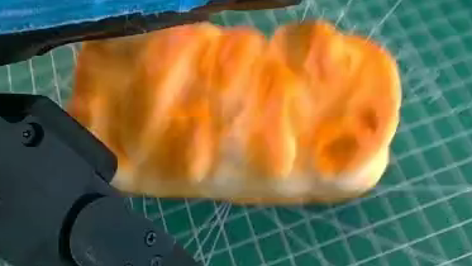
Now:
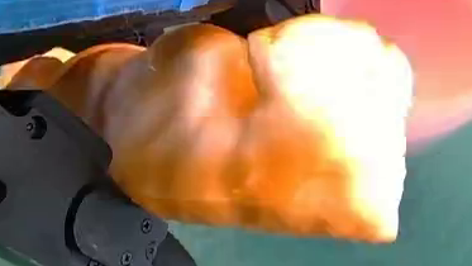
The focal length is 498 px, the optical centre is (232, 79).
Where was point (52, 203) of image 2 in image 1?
on the gripper
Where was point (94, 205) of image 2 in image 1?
on the gripper
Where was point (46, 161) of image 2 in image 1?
on the gripper
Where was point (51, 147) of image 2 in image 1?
on the gripper
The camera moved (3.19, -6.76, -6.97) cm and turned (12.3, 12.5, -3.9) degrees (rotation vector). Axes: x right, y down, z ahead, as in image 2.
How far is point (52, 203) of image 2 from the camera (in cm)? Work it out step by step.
Match in image 1: it moves with the camera, so can't triangulate
Depth by eye ≈ 8.5 cm
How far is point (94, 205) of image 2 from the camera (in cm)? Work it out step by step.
Match in image 1: it moves with the camera, so can't triangulate
Depth by eye ≈ 9.0 cm
